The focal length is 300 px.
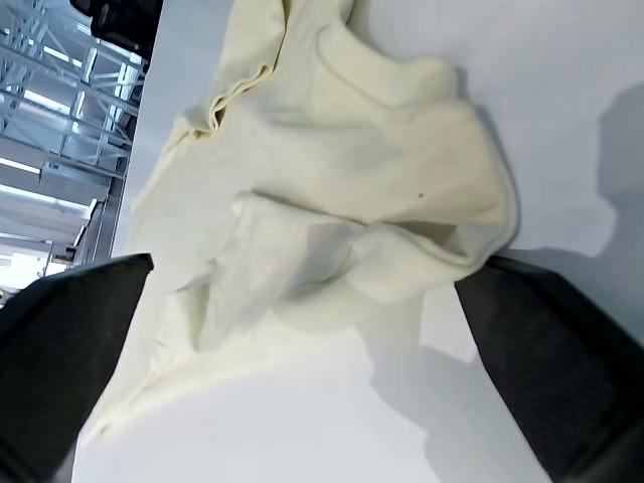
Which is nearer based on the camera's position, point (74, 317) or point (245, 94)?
point (74, 317)

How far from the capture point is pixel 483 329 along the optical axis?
0.235 ft

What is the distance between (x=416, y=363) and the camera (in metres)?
0.101

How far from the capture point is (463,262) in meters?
0.071

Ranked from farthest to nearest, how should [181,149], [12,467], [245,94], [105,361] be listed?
1. [181,149]
2. [245,94]
3. [105,361]
4. [12,467]

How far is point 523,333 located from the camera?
63 millimetres

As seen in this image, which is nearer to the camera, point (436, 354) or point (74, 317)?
point (74, 317)

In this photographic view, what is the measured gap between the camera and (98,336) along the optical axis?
0.244ft

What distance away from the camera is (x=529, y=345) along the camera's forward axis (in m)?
0.062

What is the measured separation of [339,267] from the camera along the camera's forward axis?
101 millimetres

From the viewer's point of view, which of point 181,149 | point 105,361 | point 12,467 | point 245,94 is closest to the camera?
point 12,467

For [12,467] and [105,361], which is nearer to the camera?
[12,467]

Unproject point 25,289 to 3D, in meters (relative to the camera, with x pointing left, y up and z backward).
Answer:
(0.060, -0.007, -0.062)

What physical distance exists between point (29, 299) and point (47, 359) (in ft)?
0.041

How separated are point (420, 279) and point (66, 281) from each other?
0.264 feet

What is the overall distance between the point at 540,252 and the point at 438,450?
0.208ft

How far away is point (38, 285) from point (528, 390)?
0.104m

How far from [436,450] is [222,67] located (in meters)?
0.319

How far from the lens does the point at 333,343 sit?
128 millimetres

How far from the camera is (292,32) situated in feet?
0.686

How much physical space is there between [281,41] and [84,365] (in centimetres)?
23.3

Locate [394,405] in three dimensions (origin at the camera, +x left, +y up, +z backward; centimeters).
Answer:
(-2.5, -5.1, -10.3)

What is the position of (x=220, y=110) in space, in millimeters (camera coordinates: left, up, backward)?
(88, 127, -268)
